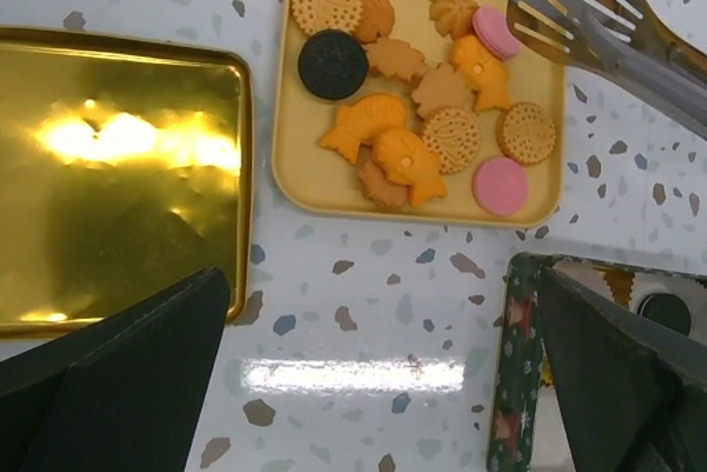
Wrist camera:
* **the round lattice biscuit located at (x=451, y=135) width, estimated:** 3.9 cm
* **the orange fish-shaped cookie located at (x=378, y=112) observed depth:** 36.5 cm
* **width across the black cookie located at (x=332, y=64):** 4.4 cm
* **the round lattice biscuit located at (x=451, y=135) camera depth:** 38.2 cm
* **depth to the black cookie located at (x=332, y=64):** 35.4 cm
